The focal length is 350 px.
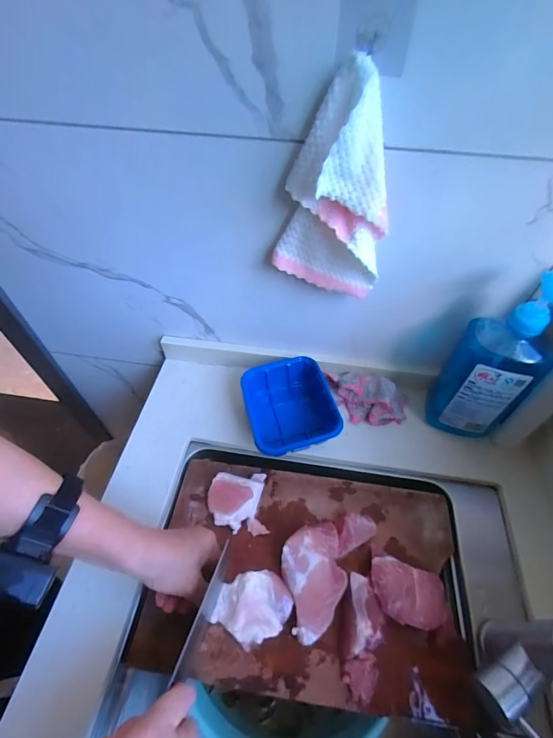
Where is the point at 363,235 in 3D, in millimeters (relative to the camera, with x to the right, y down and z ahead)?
(90, -138, 366)

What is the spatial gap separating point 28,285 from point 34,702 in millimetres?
535

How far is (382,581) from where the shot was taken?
0.415 m

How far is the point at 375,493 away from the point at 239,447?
0.683 ft

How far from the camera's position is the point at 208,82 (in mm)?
321

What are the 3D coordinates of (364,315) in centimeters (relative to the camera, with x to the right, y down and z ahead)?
(12.9, -7.9, 52.1)

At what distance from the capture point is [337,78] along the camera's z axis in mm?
292

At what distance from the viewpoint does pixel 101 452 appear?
966 mm

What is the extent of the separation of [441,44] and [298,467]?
48.2 cm

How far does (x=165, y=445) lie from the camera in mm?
522

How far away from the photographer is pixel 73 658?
0.373 m

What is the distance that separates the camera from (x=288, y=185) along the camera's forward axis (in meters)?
0.362

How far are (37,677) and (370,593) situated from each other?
0.356 metres

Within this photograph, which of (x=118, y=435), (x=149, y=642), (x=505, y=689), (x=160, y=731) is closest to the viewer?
(x=160, y=731)

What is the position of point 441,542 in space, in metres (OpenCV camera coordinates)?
(0.215, 0.226, 0.462)

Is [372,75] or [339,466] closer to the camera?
[372,75]

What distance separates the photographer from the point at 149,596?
16.67 inches

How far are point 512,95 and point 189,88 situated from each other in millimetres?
355

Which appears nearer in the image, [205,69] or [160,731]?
[160,731]

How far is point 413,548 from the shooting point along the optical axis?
456 mm

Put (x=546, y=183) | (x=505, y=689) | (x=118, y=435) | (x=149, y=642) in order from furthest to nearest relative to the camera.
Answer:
(x=118, y=435) → (x=149, y=642) → (x=546, y=183) → (x=505, y=689)

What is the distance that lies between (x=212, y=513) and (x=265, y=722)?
10.77 inches

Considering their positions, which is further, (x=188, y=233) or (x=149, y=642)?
(x=188, y=233)
